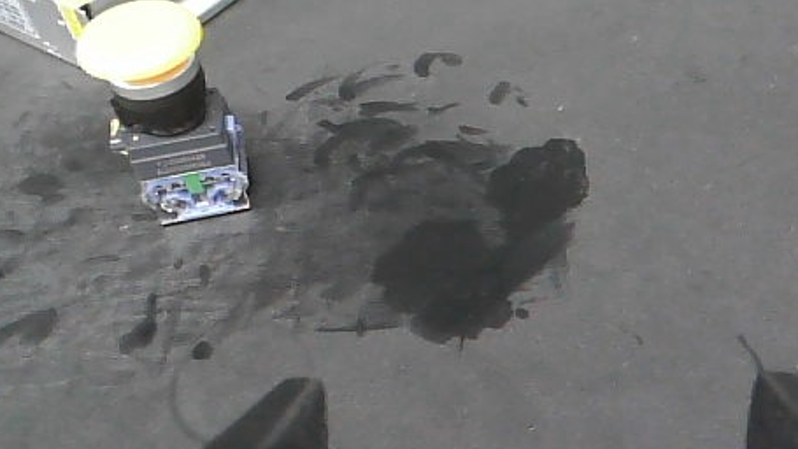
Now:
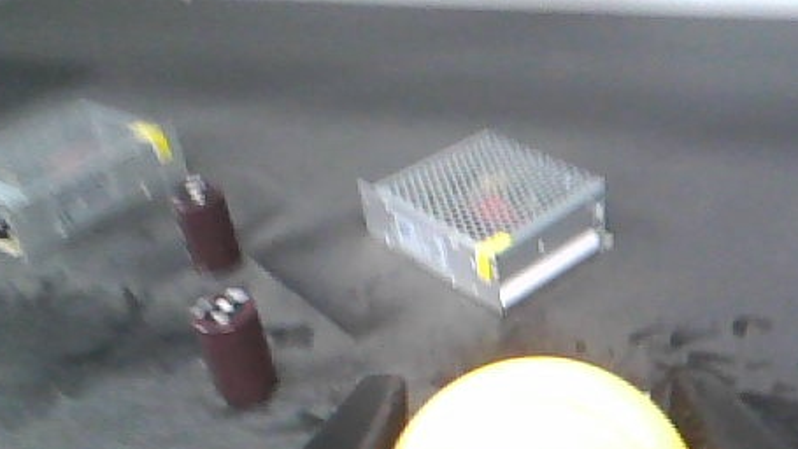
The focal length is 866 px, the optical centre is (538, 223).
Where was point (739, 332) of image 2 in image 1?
[422, 72]
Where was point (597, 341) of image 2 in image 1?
[246, 104]
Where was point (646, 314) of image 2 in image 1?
[309, 64]
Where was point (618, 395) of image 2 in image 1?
moved
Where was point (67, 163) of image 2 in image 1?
out of view
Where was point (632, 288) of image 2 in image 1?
[292, 33]
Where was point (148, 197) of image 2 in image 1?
out of view
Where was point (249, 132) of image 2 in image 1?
out of view
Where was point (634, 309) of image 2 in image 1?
[294, 59]
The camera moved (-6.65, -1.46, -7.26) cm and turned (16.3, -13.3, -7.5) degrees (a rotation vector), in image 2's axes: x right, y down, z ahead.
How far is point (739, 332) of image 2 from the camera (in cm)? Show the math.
In image 1: (422, 72)
Lens distortion: small
Corrected for the turn = (422, 72) rotated by (-16.3, 13.3, 7.5) degrees = (629, 320)
Shift in x = 629 - 739 = -110 px
Pixels from centre = 629 - 538 = 91 px
Depth = (focal length * move right - pixels from centre * move ahead) / shift = (866 * (-6.65) - 91 * (-7.26)) / (-110) = (-5758.9 - (-660.66)) / (-110) = -5098.24 / (-110) = 46.3 cm
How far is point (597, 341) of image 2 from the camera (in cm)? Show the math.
In image 1: (246, 104)
Lens distortion: small
Corrected for the turn = (246, 104) rotated by (-16.3, 13.3, 7.5) degrees = (459, 330)
Shift in x = 459 - 597 = -138 px
Pixels from centre = 459 - 538 = -79 px
Depth = (focal length * move right - pixels from centre * move ahead) / shift = (866 * (-6.65) - (-79) * (-7.26)) / (-138) = (-5758.9 - 573.54) / (-138) = -6332.44 / (-138) = 45.9 cm
